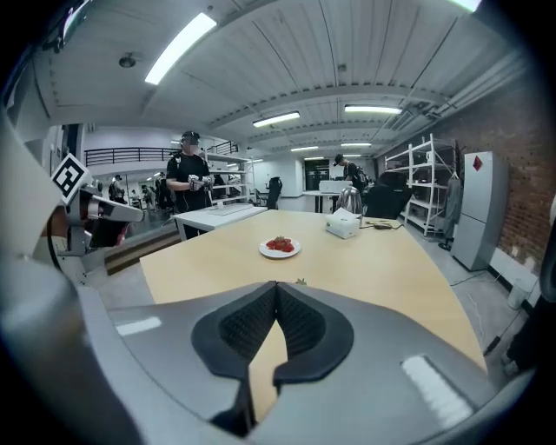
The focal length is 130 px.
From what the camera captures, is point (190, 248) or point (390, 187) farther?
point (390, 187)

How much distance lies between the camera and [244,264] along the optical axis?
1.290 ft

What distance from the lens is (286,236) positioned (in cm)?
58.9

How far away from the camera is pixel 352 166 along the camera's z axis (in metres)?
2.148

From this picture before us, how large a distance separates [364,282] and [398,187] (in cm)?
121.1

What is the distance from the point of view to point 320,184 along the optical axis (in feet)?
8.459

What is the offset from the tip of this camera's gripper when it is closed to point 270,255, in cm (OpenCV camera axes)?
(-1.7, 6.8, 31.0)

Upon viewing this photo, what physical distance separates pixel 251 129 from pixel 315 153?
2.819 m

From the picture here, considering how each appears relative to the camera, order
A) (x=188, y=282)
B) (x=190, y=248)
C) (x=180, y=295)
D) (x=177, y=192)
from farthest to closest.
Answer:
(x=177, y=192), (x=190, y=248), (x=188, y=282), (x=180, y=295)

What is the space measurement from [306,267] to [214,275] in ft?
0.880

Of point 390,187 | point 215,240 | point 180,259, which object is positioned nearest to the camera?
point 180,259

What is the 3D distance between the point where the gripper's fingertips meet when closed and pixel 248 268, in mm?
299

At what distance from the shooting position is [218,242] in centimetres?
55.6

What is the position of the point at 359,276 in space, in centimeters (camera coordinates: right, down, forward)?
(21.5, 15.4, 29.9)

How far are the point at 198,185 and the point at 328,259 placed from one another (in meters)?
1.349

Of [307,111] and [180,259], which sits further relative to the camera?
[307,111]

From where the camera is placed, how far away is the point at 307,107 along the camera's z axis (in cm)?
258.3

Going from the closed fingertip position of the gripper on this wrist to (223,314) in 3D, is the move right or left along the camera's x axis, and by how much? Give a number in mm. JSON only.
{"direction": "left", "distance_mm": 22}

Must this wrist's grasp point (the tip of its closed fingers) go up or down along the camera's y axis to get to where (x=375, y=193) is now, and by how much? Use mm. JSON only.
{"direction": "up", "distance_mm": 288}

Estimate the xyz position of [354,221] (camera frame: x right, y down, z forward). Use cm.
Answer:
(32.9, 1.0, 51.5)

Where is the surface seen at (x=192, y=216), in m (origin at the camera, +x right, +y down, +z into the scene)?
(-0.766, -0.017, 1.054)

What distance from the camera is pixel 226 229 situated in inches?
28.65

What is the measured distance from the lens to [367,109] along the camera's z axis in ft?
6.025

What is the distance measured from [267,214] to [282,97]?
9.069 ft

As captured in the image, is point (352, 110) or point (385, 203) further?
point (352, 110)

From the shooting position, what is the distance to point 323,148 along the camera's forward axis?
4937 mm

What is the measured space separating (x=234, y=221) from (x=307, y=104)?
3292 mm
